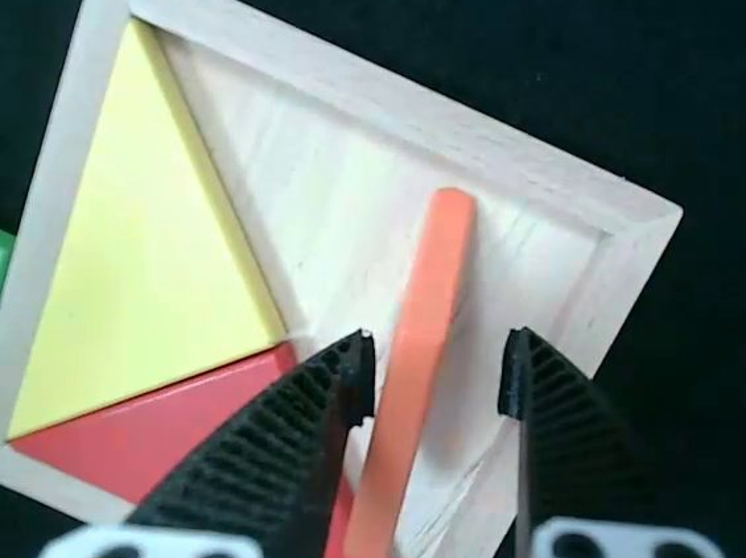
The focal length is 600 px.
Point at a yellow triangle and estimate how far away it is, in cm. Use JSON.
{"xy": [147, 256], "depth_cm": 13.4}
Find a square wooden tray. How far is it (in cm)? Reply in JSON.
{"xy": [398, 112], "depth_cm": 12.5}
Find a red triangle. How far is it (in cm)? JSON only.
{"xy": [173, 432], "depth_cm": 14.3}
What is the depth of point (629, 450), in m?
0.093
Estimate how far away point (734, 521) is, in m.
0.142
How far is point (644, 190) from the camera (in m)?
0.124
